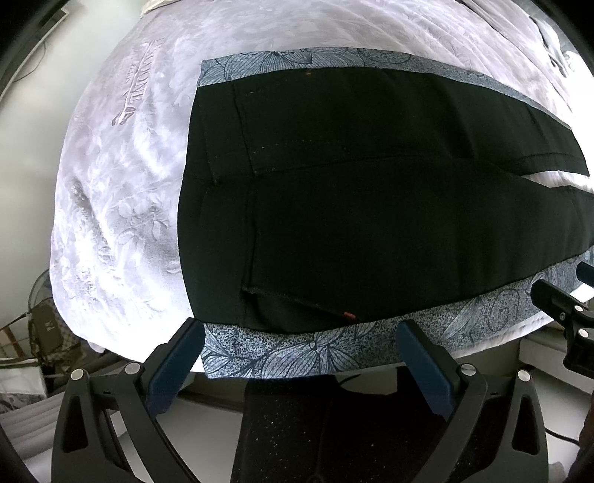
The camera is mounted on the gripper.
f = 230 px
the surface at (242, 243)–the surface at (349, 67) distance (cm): 24.5
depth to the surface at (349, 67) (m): 0.205
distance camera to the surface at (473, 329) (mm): 149
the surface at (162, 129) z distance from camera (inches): 9.0
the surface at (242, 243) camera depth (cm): 18.1
